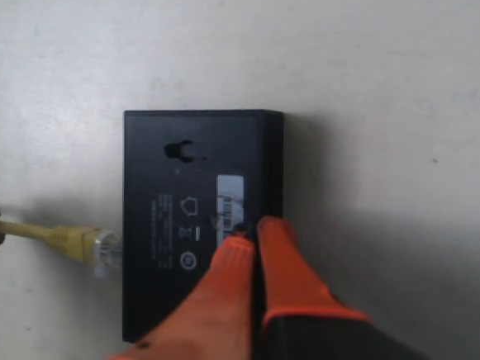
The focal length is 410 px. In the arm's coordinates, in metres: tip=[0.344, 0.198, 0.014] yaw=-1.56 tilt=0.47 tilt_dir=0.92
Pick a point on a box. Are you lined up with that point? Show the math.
Box: at (180, 212)
Where the gripper would land: (284, 235)
Error right in the image ≈ -0.026 m
Error up in the image ≈ 0.011 m
Image right, in the arm's axes = (cos(yaw), sin(yaw)) = (cos(-1.56), sin(-1.56)) = (0.011, -1.000)
Image up, in the arm's axes = (-sin(yaw), cos(yaw)) = (1.000, 0.011)
Move = error right * image right + error up * image up = -0.026 * (0.011, -1.000) + 0.011 * (1.000, 0.011) = (0.011, 0.026) m
Goal = tip + move = (0.344, 0.198) + (0.011, 0.026) = (0.355, 0.224) m
Distance to move = sqrt(0.011^2 + 0.026^2) = 0.028 m
Lined up (within 0.02 m)? 0.028 >= 0.02, so no
